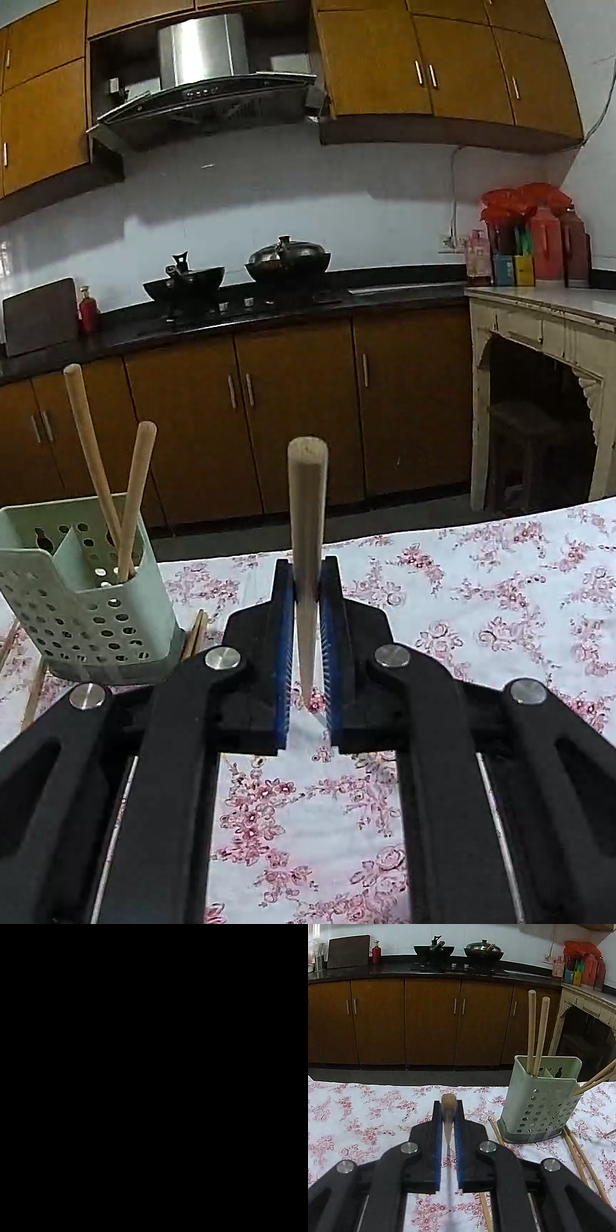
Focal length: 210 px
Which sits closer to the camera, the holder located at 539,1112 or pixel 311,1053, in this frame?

the holder located at 539,1112

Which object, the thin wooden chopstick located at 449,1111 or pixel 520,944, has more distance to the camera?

pixel 520,944

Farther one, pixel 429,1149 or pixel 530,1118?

pixel 530,1118

